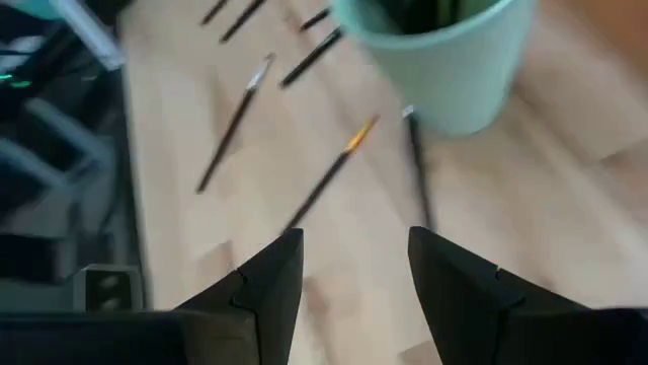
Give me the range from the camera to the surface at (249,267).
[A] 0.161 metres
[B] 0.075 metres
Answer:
[B]
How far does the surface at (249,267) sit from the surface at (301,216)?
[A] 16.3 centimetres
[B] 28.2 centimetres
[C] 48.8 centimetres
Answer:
[A]
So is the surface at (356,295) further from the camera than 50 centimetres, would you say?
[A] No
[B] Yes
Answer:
[A]
